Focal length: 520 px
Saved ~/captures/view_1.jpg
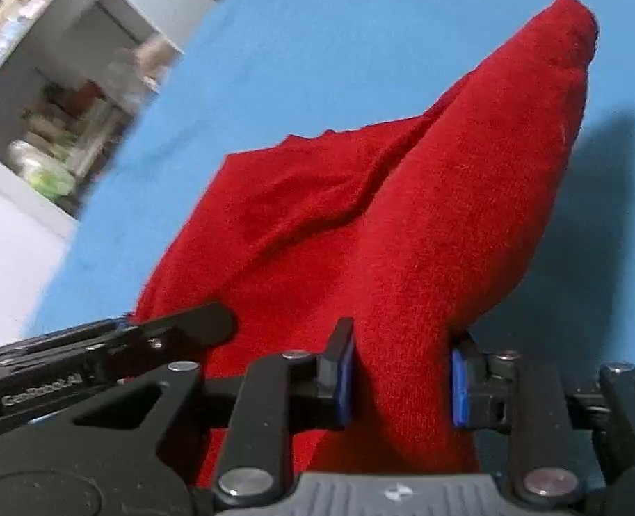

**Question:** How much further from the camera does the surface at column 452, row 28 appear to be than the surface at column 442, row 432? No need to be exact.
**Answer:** 11 inches

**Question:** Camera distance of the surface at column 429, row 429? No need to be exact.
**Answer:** 4 inches

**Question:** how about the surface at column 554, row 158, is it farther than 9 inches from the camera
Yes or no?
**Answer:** no

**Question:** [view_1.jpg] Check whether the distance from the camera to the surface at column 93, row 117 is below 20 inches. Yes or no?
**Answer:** no

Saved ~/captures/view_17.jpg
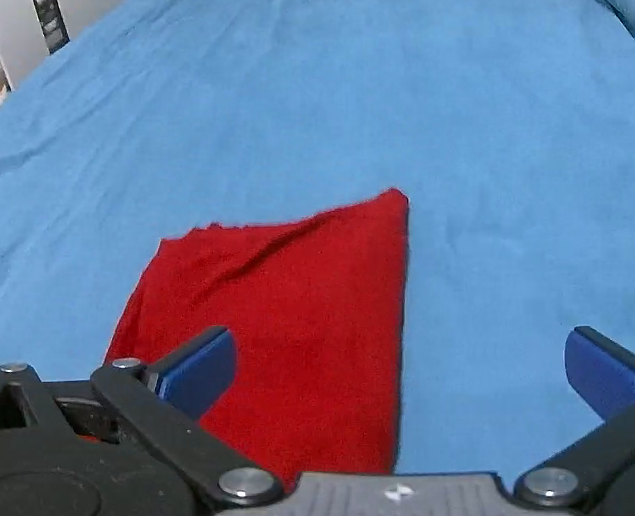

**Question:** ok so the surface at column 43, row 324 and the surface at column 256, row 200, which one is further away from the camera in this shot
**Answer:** the surface at column 256, row 200

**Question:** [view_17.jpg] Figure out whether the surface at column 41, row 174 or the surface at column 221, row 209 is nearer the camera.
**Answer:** the surface at column 221, row 209

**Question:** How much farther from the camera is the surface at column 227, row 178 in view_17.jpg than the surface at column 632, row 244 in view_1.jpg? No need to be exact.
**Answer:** 14 inches

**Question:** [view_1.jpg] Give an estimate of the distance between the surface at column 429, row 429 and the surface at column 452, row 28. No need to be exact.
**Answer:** 15 inches

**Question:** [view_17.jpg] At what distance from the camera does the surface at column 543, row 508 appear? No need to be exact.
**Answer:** 2 inches

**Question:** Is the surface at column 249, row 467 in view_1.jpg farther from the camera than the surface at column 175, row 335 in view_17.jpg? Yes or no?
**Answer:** no

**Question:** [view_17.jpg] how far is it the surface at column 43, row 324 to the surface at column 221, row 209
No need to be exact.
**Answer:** 9 inches

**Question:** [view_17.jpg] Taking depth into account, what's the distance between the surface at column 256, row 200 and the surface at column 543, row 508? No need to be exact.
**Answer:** 19 inches

